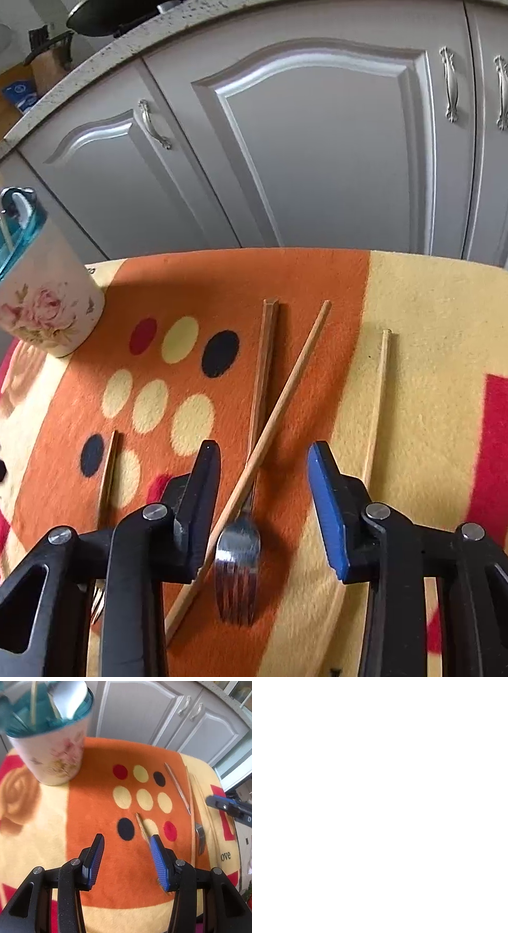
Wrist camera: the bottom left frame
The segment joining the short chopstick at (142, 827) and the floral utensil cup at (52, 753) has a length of 16.2 centimeters.
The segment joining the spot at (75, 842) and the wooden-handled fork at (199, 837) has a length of 21.8 centimeters.
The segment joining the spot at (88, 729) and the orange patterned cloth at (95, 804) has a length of 46.4 centimeters.
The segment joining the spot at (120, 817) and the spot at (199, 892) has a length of 21.0 centimeters.
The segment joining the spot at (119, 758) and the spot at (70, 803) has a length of 13.4 centimeters.
